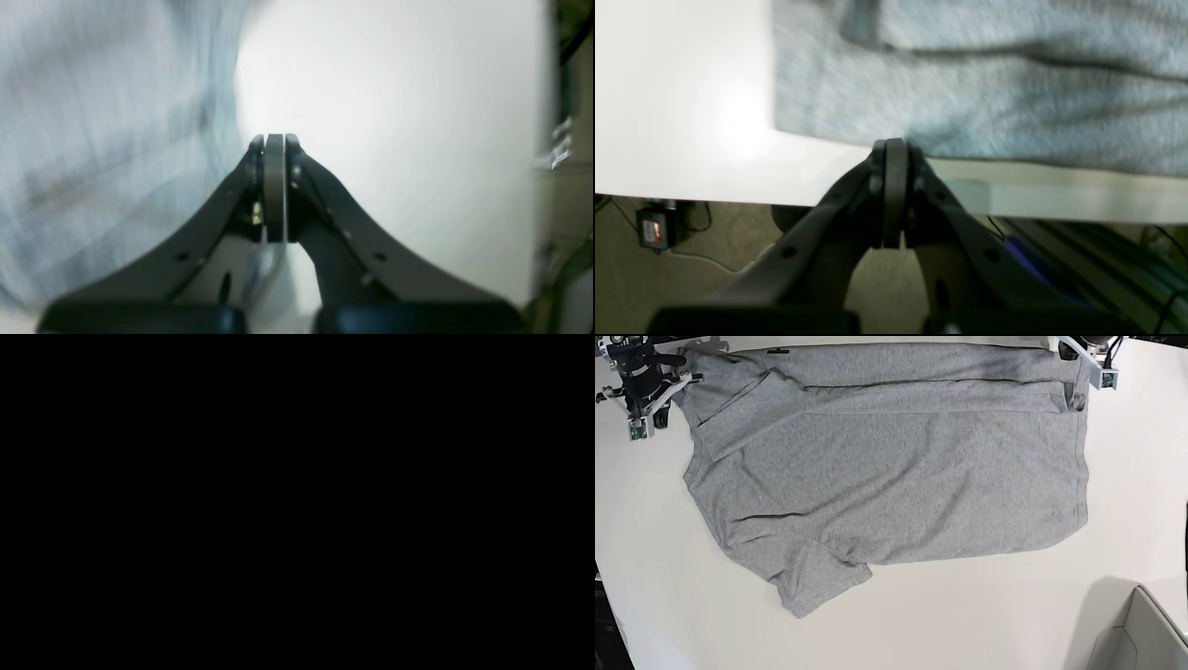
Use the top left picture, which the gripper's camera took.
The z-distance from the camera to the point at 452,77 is 23.7 centimeters.
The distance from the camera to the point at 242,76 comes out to 17.8 centimeters.
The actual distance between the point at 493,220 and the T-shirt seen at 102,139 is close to 34.3 centimeters.
